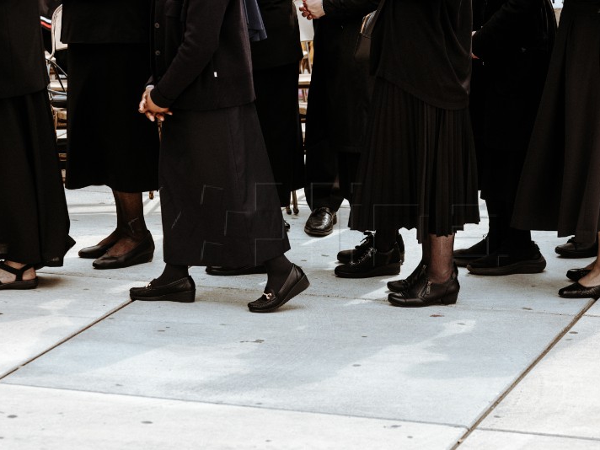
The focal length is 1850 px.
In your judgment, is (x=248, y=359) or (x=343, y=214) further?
(x=343, y=214)

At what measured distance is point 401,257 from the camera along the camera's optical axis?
1009cm

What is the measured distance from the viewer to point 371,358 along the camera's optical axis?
285 inches

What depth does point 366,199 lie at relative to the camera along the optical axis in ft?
27.7

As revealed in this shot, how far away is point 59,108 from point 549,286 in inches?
192

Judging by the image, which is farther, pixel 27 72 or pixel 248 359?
pixel 27 72

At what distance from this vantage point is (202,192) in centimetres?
813

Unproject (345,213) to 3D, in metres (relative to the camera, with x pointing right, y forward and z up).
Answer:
(0.31, 12.56, 0.08)

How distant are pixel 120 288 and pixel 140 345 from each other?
1.64m

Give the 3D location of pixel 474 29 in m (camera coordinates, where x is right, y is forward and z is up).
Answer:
(0.92, 9.80, 1.04)

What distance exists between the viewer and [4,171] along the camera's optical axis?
8.77 metres

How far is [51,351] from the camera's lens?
24.2ft

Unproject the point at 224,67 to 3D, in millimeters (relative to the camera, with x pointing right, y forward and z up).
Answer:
(-321, 7875, 670)

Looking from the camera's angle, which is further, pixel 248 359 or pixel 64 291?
pixel 64 291

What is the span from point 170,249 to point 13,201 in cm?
93

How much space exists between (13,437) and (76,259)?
14.9 ft

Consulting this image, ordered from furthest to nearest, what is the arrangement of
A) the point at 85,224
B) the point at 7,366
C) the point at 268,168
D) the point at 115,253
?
the point at 85,224
the point at 115,253
the point at 268,168
the point at 7,366

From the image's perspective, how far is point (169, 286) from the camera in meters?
8.60

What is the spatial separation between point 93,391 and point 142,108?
1.87 meters

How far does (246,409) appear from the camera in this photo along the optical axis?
6.27 meters

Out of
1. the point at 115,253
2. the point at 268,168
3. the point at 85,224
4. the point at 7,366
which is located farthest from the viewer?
the point at 85,224

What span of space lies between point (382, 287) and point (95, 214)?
377cm

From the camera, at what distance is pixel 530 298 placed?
8881 mm
